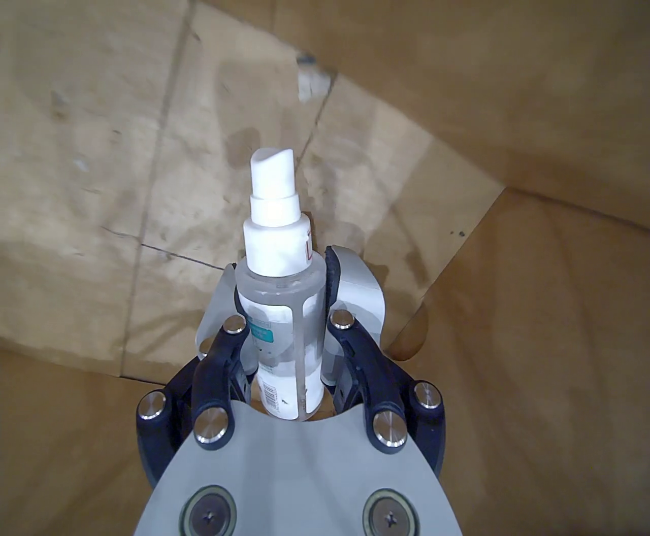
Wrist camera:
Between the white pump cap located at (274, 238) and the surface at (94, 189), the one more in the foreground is the white pump cap located at (274, 238).
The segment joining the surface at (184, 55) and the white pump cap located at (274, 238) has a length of 9.1 cm.
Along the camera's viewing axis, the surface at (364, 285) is 9.7 cm out.
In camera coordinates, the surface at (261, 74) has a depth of 10.8 cm.
